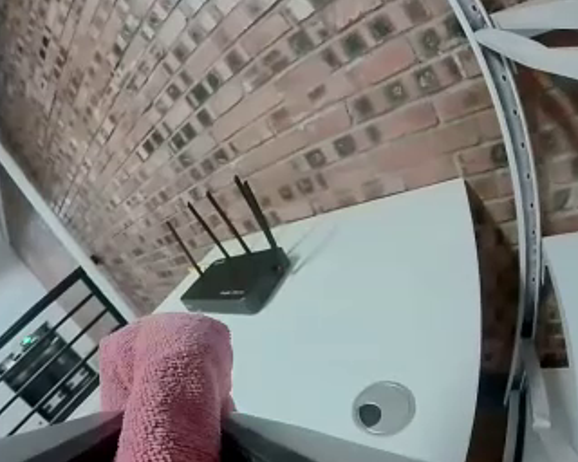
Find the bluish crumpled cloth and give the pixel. There isn't a bluish crumpled cloth in this view.
